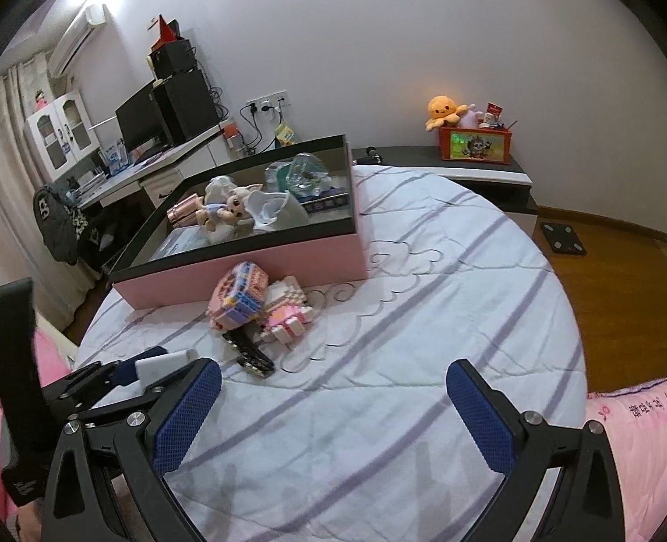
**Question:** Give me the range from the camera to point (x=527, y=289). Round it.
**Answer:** Approximately 18 cm.

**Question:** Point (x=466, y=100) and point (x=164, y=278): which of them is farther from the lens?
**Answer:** Point (x=466, y=100) is further.

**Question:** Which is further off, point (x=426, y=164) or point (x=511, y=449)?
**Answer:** That's point (x=426, y=164).

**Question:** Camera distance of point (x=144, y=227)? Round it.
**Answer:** 30 cm.

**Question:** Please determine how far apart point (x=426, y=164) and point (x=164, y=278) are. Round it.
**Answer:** The distance is about 109 cm.

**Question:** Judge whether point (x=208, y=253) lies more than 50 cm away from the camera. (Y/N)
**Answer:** N.

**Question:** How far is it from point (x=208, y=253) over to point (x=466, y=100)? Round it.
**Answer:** Roughly 135 cm.

